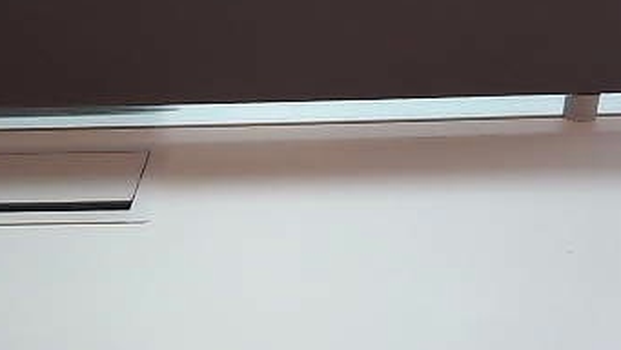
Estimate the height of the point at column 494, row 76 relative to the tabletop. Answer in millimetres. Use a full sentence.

Relative to the tabletop, the height of the point at column 494, row 76 is 41 mm.

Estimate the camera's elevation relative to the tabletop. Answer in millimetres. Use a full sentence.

The lens's height over the tabletop is 233 mm.

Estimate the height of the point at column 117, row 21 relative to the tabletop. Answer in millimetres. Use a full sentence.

Relative to the tabletop, the height of the point at column 117, row 21 is 89 mm.

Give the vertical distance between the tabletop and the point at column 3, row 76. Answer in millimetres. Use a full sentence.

Measured up from the tabletop, the point at column 3, row 76 is at 50 mm.

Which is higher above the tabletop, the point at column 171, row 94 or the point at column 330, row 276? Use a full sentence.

The one that's higher is the point at column 171, row 94.

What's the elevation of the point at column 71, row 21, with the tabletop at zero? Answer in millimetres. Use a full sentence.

Measured up from the tabletop, the point at column 71, row 21 is at 90 mm.

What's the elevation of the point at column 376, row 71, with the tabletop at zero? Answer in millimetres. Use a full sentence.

The point at column 376, row 71 is 48 mm above the tabletop.

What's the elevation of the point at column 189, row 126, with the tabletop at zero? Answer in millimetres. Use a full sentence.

The point at column 189, row 126 is 0 mm above the tabletop.

